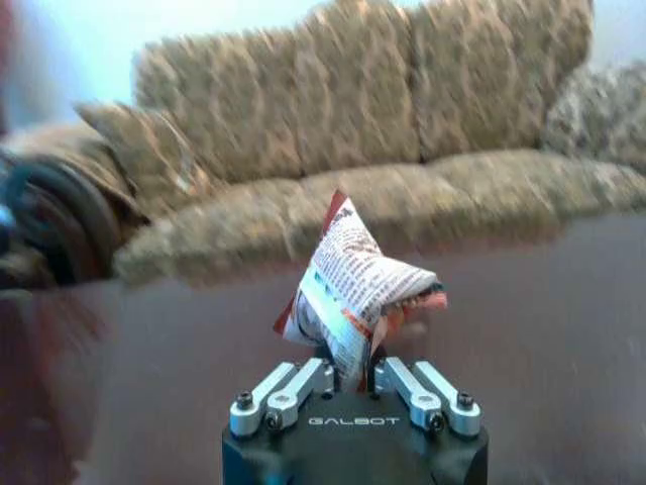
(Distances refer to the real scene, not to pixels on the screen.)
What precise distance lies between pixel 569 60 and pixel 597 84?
215mm

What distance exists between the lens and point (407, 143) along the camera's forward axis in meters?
1.444

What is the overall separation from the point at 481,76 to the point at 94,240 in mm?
1516

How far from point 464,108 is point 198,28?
4.366 feet

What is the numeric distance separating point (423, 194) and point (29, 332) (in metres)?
0.898

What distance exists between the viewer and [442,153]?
1.431 metres

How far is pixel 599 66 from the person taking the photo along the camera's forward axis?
50.52 inches

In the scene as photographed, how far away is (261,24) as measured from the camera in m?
1.659

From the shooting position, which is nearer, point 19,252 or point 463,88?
point 19,252

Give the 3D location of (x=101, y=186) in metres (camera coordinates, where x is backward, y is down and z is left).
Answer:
(-0.997, -0.136, 0.688)

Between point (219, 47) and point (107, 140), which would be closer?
point (107, 140)

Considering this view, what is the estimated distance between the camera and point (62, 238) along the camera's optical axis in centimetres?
100.1

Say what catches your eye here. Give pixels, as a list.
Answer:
- crumpled printed white-and-red paper wad [352,282]

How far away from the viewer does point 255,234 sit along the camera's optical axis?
3.139ft

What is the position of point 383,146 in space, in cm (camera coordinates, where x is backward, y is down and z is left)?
(-144.3, -33.0, -24.9)

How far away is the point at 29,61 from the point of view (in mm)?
1711

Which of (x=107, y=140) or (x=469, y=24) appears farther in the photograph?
(x=469, y=24)

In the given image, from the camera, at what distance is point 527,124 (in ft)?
4.601
